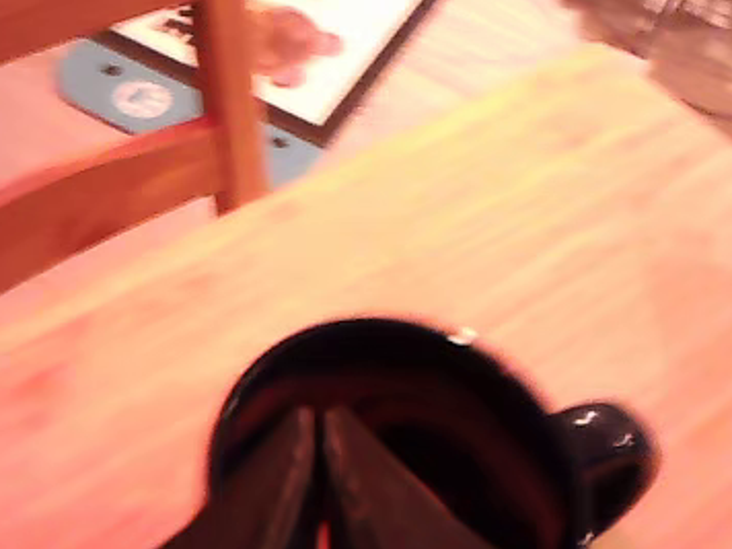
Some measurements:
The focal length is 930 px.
distance from camera to the table at column 603, row 247: 0.375 metres
the point at column 730, row 282 distance from viewpoint: 0.372 metres
depth at the point at column 301, row 142: 1.382 metres
line length the table at column 603, row 247 to the point at column 52, row 120: 1.146 metres
the point at column 179, row 401 depth: 0.310 metres
